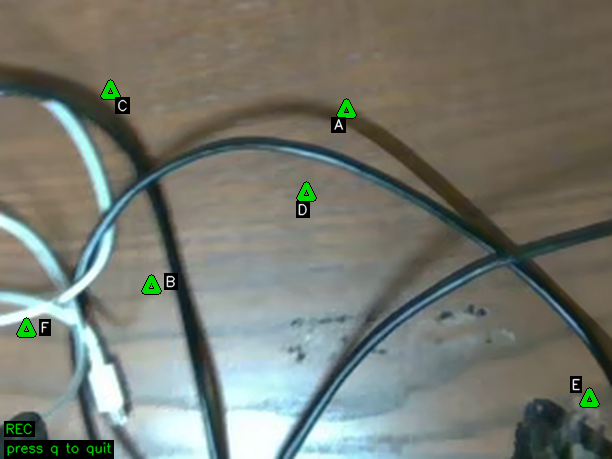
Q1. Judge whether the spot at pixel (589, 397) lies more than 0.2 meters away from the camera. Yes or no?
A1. Yes.

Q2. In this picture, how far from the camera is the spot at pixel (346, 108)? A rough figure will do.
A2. 0.25 meters.

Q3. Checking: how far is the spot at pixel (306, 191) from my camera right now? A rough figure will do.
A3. 0.25 meters.

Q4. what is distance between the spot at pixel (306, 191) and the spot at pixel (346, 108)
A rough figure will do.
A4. 0.03 meters.

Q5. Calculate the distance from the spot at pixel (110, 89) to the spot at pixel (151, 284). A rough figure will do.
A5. 0.08 meters.

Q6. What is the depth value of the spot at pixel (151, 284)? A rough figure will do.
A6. 0.27 meters.

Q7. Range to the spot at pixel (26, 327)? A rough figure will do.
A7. 0.28 meters.

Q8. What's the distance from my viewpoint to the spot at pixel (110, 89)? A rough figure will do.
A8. 0.26 meters.

